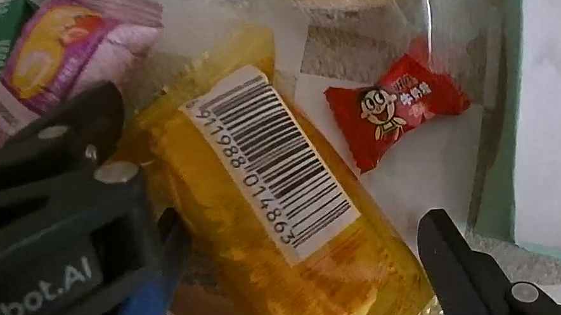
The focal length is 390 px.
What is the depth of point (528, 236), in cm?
11.7
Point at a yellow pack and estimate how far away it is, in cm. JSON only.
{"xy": [314, 267], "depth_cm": 8.2}
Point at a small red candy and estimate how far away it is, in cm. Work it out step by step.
Position in the image: (374, 116)
Edges: (343, 133), (438, 73)
Size in pixels = √((438 - 343)² + (133 - 73)²) = 112 px
True size ≈ 3.7 cm
Depth = focal length × true size / size in pixels = 390 × 3.7 / 112 = 12.9 cm
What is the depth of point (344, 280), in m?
0.082
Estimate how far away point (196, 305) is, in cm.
12.4
